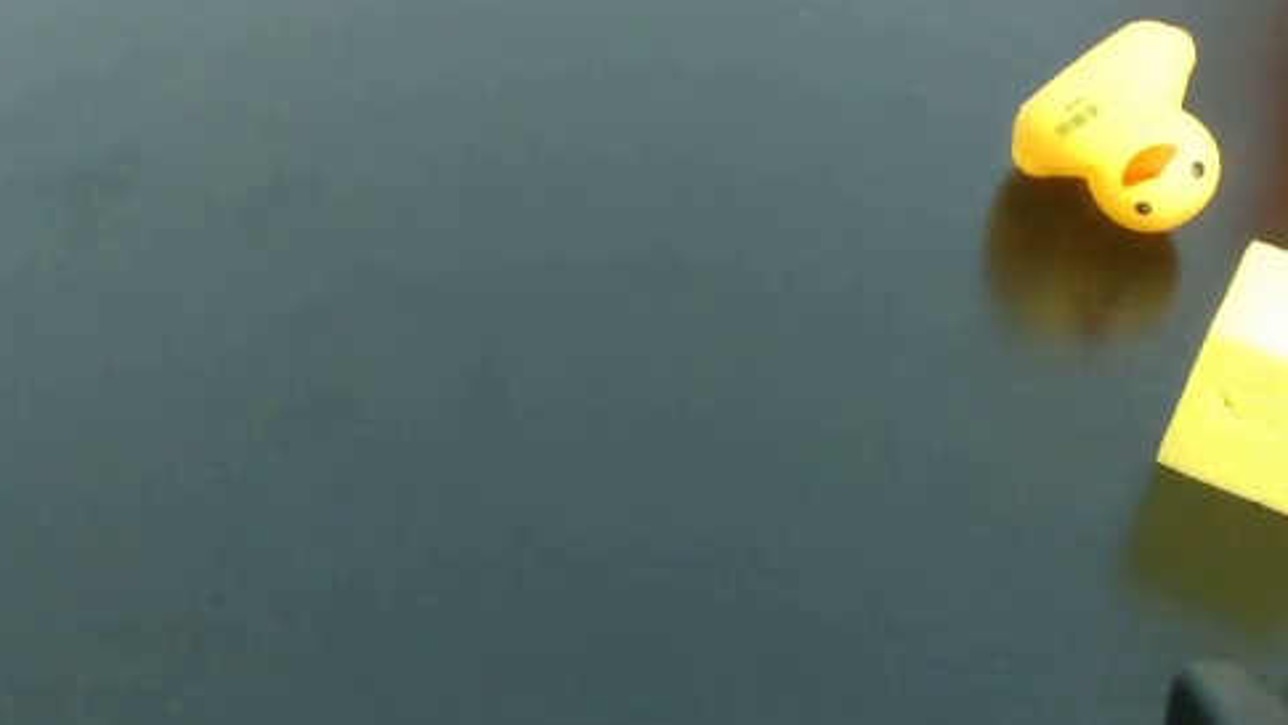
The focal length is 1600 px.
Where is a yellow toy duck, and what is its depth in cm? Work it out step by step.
Location: (1111, 123)
Opposite edges: (1076, 64), (1189, 215)
Size in the image = √((1189 − 1076)² + (215 − 64)²) = 189 px
Actual size ≈ 4.6 cm
Depth = focal length × actual size ÷ size in the image = 1600 × 4.6 ÷ 189 = 38.9 cm
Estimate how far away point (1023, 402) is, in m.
0.352
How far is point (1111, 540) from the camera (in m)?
0.321
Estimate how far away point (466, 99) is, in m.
0.424
